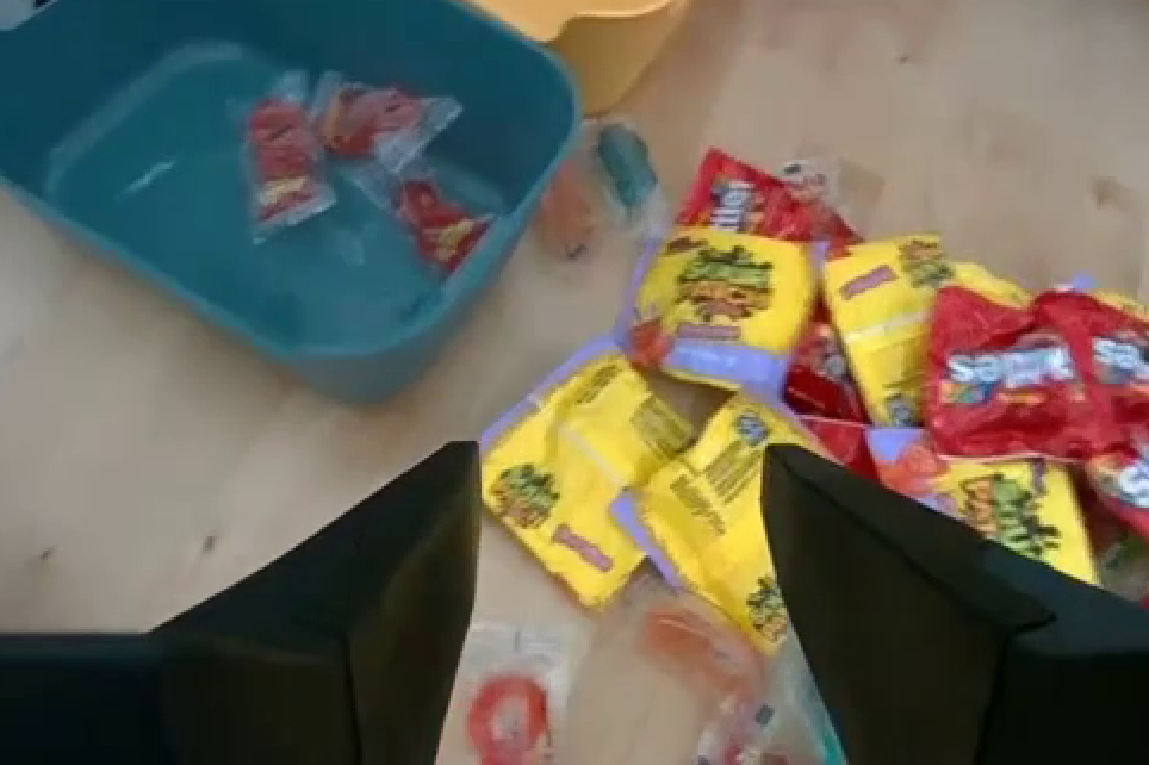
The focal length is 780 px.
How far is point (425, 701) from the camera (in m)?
0.079
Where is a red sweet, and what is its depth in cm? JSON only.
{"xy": [1011, 406], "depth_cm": 28.9}
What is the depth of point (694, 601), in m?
0.275
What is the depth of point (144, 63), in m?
0.331
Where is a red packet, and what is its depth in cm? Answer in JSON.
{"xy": [449, 229], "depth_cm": 31.9}
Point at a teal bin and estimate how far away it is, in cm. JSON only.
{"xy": [77, 101], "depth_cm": 31.1}
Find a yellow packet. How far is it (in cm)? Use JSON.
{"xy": [592, 432], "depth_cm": 28.9}
